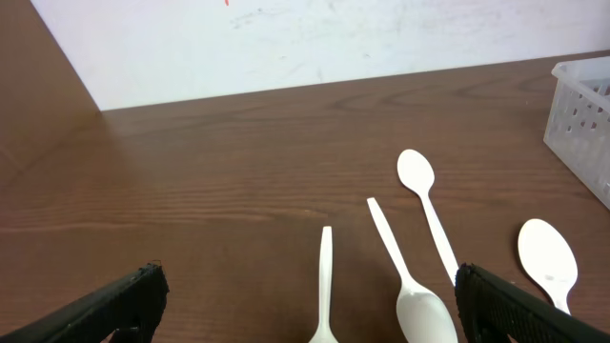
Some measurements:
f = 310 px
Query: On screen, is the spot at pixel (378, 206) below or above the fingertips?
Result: In the picture, the spot at pixel (378, 206) is above the fingertips.
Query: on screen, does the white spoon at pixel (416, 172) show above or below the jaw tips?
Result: The white spoon at pixel (416, 172) appears above the jaw tips in the frame.
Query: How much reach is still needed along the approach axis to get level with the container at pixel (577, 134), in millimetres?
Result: About 217 mm.
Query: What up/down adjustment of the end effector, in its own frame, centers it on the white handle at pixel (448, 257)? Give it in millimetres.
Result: You'd move 111 mm down.
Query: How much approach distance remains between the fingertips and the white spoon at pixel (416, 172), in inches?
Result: 9.5 in or so.
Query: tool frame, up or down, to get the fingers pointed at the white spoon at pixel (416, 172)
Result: It's down.
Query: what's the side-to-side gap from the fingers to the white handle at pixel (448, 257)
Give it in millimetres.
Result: My estimate is 122 mm right.
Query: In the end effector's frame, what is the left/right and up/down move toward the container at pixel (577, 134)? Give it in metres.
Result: The gripper should go 0.266 m right and 0.028 m down.
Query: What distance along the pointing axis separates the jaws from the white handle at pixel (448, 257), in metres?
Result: 0.136 m more.
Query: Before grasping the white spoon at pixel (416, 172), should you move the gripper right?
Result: yes
